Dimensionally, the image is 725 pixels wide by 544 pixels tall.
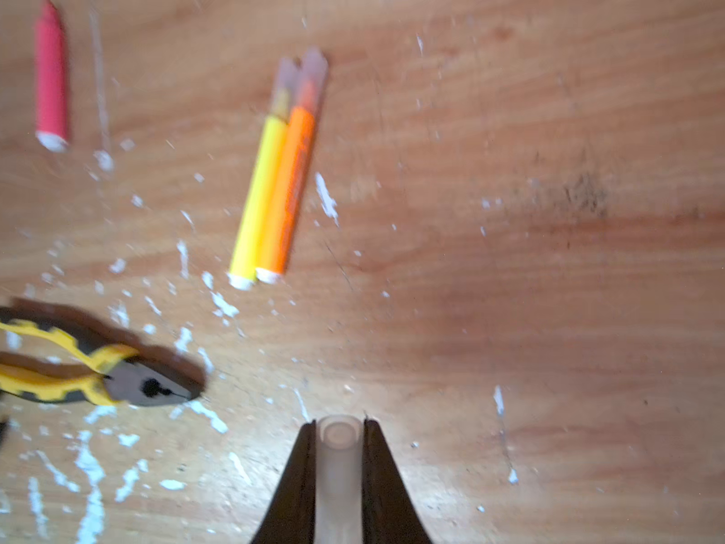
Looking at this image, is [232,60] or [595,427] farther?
[232,60]

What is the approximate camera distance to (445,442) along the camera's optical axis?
0.533 ft

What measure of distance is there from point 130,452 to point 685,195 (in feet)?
1.107

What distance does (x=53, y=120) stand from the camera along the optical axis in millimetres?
210

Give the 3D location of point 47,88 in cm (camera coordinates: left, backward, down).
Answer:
(24.3, -21.3, -13.3)

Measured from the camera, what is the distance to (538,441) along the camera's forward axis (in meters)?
0.157

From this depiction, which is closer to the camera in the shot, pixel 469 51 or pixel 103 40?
pixel 469 51

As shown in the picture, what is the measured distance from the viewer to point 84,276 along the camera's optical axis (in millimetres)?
204

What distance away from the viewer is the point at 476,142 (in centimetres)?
17.5

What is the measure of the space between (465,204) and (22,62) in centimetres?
37.8

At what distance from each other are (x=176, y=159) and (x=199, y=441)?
17.5 cm

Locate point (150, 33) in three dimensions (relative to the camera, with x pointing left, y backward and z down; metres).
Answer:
(0.163, -0.217, -0.171)

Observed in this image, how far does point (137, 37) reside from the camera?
0.218m

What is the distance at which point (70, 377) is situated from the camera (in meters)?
0.198

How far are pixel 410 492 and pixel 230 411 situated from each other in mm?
109

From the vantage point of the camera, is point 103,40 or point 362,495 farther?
point 103,40

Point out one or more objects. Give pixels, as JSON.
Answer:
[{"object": "clear pen cap", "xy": [337, 452]}]

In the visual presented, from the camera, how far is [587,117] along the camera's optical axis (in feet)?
0.552
